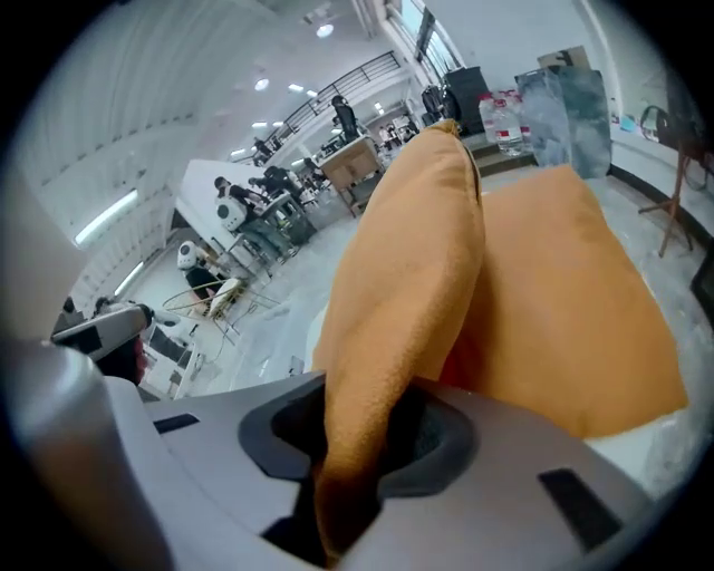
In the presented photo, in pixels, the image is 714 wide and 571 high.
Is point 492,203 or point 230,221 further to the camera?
point 230,221

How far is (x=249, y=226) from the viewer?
2071 mm

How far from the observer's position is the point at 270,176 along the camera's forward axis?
2.70 metres

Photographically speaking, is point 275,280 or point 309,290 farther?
point 275,280

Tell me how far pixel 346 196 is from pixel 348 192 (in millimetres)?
77

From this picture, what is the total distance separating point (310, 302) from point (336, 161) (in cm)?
154.4

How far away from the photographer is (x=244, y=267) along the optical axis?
10.537 ft

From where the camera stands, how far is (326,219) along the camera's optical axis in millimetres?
2527

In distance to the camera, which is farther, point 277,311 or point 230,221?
point 230,221

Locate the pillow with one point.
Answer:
(385, 336)

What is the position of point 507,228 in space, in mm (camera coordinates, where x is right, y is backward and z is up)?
(262, -242, 104)

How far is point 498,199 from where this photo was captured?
0.943 feet

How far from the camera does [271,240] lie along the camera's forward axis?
89.87 inches

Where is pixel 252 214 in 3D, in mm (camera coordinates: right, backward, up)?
(-1518, -1974, 967)

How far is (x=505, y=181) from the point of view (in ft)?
3.23

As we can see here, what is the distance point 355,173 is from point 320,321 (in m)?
1.76

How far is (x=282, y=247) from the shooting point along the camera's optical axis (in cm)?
231.4

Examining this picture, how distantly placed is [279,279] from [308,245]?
646 millimetres
